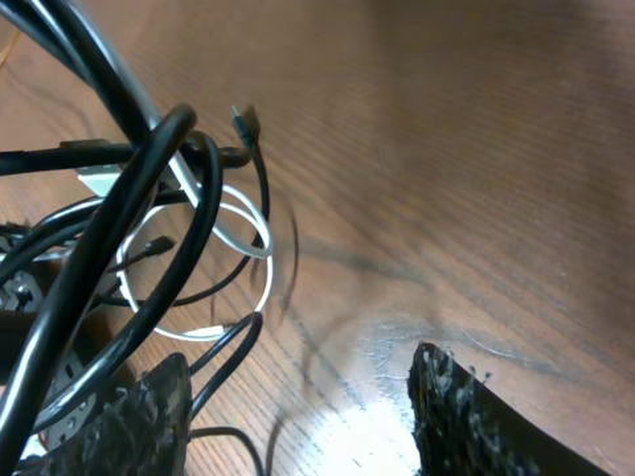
Question: More than 7 inches between the camera and point (371, 357)?
A. Yes B. No
Answer: A.

Question: What's the camera-distance offset of point (214, 267) beyond point (365, 212)?
A. 2.1 inches B. 0.6 inches C. 1.1 inches D. 0.3 inches
Answer: A.

Question: How far is point (185, 39) from me, looking through this camera?
A. 3.7 inches B. 16.9 inches C. 7.9 inches
Answer: B.

Question: Find out if point (131, 415) is farther than 5.5 inches from the camera
A. Yes B. No
Answer: B.

Question: How far is point (371, 357) away from point (185, 39)?
A. 25.8 inches B. 14.4 inches
Answer: B.

Question: i need the depth for point (349, 351)
A. 19.5 inches B. 9.9 inches
Answer: B.

Question: Let me know the depth of point (233, 434).
A. 10.9 inches B. 5.8 inches
Answer: A.

